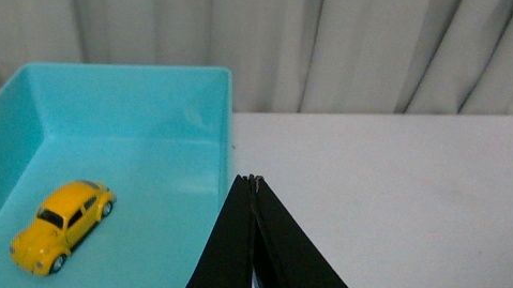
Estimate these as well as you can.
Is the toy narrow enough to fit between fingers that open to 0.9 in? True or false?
false
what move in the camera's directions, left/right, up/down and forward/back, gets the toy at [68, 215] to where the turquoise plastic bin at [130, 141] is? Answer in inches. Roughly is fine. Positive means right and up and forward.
1, 2, 6
